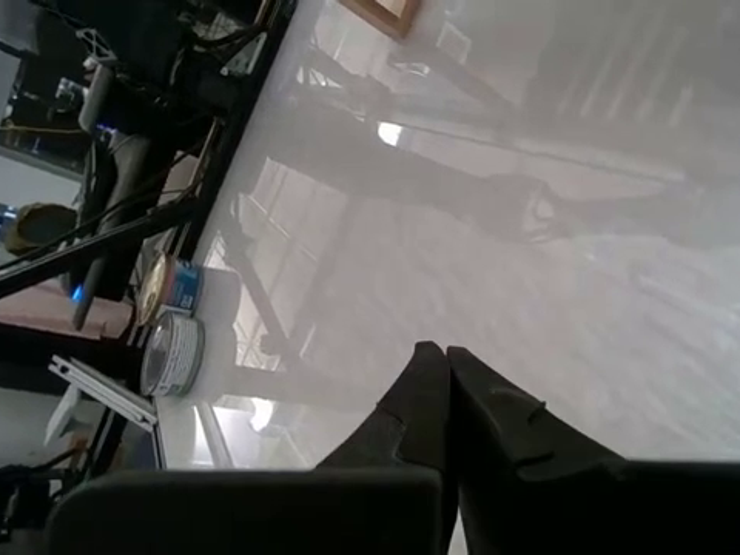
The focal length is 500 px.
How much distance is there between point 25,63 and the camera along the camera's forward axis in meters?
3.06

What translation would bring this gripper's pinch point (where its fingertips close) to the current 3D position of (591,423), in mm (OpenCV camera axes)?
(60, 31, 59)

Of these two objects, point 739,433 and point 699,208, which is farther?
point 699,208

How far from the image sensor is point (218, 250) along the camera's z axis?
55.8 cm

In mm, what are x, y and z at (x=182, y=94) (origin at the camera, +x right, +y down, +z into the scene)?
(-212, -208, 575)

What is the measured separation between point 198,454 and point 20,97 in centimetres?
357.1

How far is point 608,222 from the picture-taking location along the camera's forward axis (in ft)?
0.60

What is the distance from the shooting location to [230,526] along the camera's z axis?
0.118ft

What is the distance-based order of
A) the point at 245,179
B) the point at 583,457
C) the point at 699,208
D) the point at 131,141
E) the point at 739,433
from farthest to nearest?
the point at 131,141, the point at 245,179, the point at 699,208, the point at 739,433, the point at 583,457

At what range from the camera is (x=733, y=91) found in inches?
6.21

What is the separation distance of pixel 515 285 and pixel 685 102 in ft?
0.30

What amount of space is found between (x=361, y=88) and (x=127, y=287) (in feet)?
2.38

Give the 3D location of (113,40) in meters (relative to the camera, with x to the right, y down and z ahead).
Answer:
(-0.259, -0.240, 0.514)

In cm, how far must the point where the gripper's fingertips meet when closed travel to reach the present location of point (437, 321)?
13.7

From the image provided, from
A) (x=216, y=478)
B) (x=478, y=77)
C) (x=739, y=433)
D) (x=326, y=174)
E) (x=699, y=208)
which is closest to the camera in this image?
(x=216, y=478)

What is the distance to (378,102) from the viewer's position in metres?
0.35

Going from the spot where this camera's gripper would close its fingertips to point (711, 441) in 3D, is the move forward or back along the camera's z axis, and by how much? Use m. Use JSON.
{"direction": "forward", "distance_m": 0.028}

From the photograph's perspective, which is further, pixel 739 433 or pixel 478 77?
pixel 478 77

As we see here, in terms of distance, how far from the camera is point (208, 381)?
0.47m

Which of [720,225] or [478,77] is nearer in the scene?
[720,225]

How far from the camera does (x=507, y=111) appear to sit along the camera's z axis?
243 millimetres

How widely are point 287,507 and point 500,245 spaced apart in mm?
202

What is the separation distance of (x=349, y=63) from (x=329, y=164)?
9.1 centimetres

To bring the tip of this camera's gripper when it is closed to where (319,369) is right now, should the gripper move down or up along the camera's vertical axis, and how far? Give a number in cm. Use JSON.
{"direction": "down", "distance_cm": 3.9}

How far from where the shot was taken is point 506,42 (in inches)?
10.19

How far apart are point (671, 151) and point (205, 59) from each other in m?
0.55

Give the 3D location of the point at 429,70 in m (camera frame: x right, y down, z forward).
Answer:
(0.038, -0.131, 0.312)
